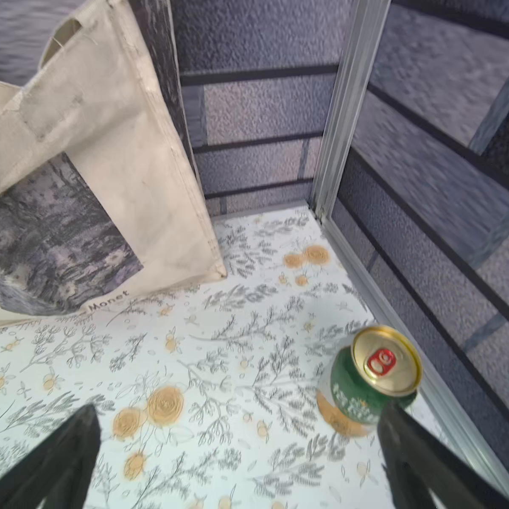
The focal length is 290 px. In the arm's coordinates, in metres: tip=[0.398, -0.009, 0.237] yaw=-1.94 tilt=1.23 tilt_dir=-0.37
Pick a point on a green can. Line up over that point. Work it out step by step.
Green can: pixel (370, 382)
Spot straight below the gripper: (236, 503)
Error right in the image ≈ 0.102 m
Error up in the image ≈ 0.057 m
Image right, in the arm's axes = (cos(yaw), sin(yaw)) = (cos(-1.94), sin(-1.94)) = (-0.361, -0.933)
Image up, in the arm's axes = (-sin(yaw), cos(yaw)) = (0.933, -0.361)
Move = error right × image right + error up × image up = 0.102 × (-0.361, -0.933) + 0.057 × (0.933, -0.361) = (0.016, -0.116) m
New position = tip + move = (0.398, -0.009) + (0.016, -0.116) = (0.414, -0.125) m
Length of the move = √(0.016² + (-0.116)²) = 0.117 m
Lined up before the move (within 0.02 m)? 0.117 ≥ 0.02, so no
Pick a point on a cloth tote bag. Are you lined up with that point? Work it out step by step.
Cloth tote bag: pixel (52, 212)
Spot straight below the gripper: (236, 503)
Error right in the image ≈ -0.151 m
Error up in the image ≈ 0.154 m
Image right, in the arm's axes = (cos(yaw), sin(yaw)) = (cos(-1.94), sin(-1.94)) = (-0.361, -0.933)
Image up, in the arm's axes = (-sin(yaw), cos(yaw)) = (0.933, -0.361)
Move = error right × image right + error up × image up = -0.151 × (-0.361, -0.933) + 0.154 × (0.933, -0.361) = (0.198, 0.085) m
New position = tip + move = (0.398, -0.009) + (0.198, 0.085) = (0.596, 0.076) m
Length of the move = √(0.198² + 0.085²) = 0.215 m
Lined up (within 0.02 m)? 0.215 ≥ 0.02, so no
